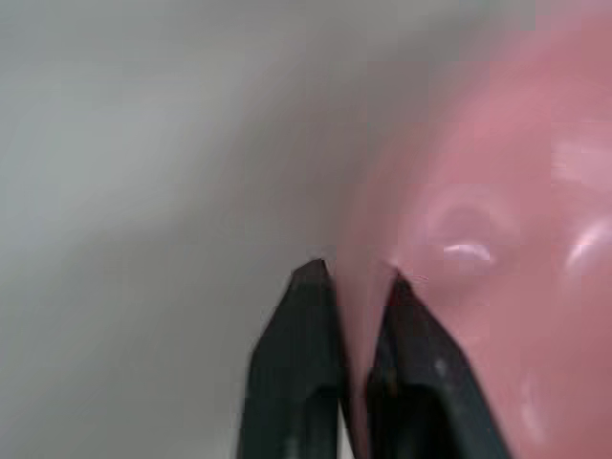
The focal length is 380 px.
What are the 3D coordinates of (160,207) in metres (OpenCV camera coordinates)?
(-0.043, -0.006, 0.115)

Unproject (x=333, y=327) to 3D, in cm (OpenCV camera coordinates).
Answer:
(0.6, 1.8, 6.8)

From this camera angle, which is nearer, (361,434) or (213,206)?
(361,434)

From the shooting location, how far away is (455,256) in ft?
0.36

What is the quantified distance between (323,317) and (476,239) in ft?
0.22

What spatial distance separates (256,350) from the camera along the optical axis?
0.06m

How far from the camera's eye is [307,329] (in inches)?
2.55

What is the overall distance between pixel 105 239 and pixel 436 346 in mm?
96

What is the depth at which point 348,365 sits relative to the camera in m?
0.07

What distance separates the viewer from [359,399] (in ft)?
0.21

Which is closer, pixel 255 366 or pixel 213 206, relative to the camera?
pixel 255 366

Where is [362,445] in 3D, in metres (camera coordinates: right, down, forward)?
(0.011, 0.038, 0.065)

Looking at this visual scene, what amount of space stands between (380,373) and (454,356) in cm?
1.3

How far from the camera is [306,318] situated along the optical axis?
0.07 m

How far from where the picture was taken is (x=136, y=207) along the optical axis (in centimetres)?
11.3

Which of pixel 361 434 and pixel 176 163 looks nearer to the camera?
pixel 361 434

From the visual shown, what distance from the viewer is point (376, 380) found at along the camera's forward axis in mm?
63

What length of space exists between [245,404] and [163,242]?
0.07 m

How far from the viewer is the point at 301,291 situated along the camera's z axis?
0.07 metres

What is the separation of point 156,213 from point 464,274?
0.311ft
